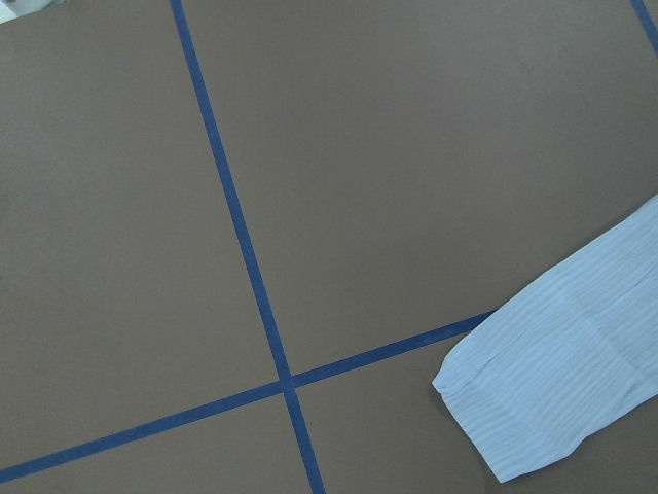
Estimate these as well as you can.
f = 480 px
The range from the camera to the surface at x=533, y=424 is 36.9 cm.
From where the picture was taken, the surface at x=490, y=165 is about 40.8 cm away.
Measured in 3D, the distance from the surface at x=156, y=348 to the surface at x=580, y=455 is 34.6 cm.
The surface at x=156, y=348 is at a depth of 39.4 cm.
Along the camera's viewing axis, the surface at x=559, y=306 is 38.4 cm out.
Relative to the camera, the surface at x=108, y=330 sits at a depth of 39.8 cm.
